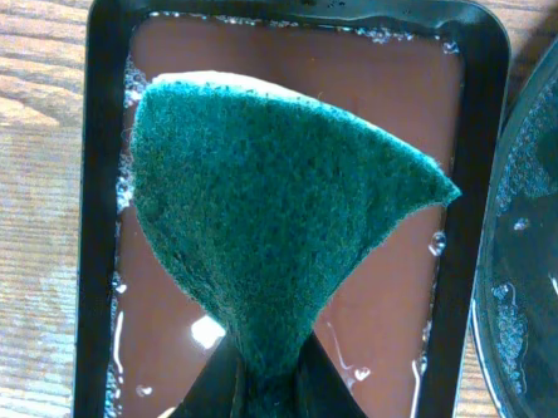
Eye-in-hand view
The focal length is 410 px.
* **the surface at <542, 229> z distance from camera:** 22.4cm
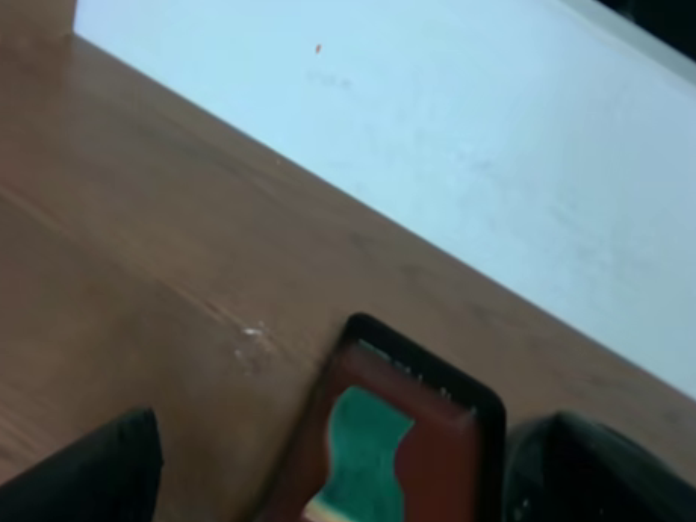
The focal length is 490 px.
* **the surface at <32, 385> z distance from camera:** 35.2cm
